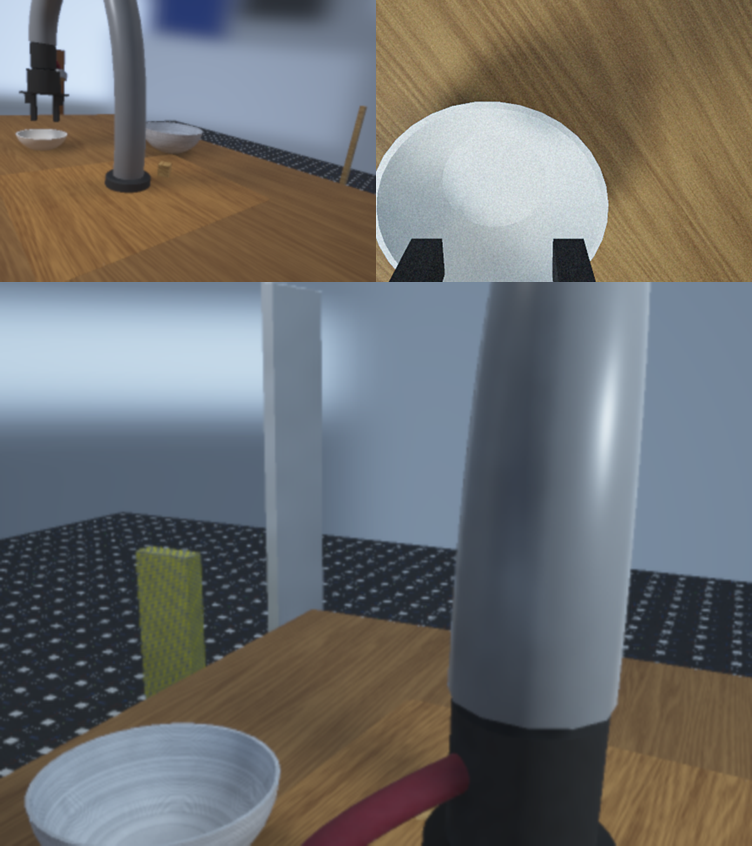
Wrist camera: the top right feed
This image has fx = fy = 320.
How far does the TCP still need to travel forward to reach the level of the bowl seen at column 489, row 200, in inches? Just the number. 2.6
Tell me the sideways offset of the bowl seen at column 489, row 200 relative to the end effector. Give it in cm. 1.1 left
